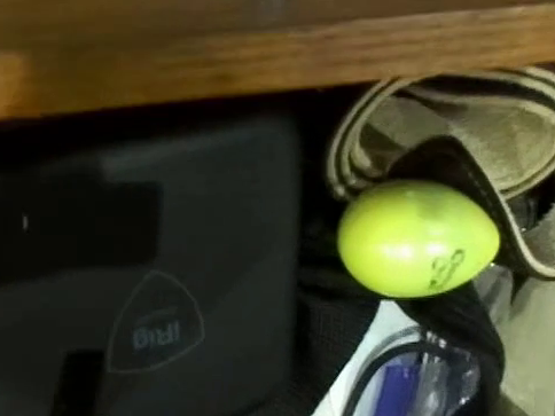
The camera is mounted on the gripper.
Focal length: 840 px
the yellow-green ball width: 4 cm.
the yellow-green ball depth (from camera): 25 cm.
